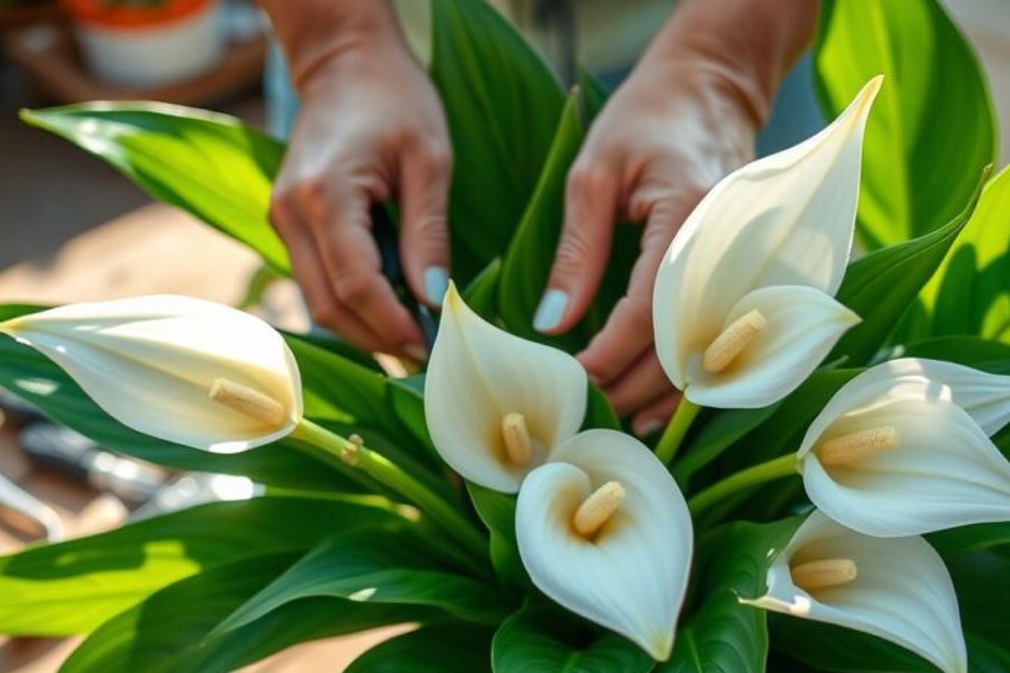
1. please estimate depth for the green stem seen at (394, 482)
Report lengths in inches. No need to be exact. Answer in JSON.
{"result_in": 35}
2. What's the range from the camera to the white spathe flower seen at (764, 271)? Report lengths in inches. No need to be exact. Answer in JSON.
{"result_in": 32}
3. Checking: how far is the green leaf seen at (76, 571) from my camera right now? Report lengths in inches. No need to be exact. Answer in JSON.
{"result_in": 38}
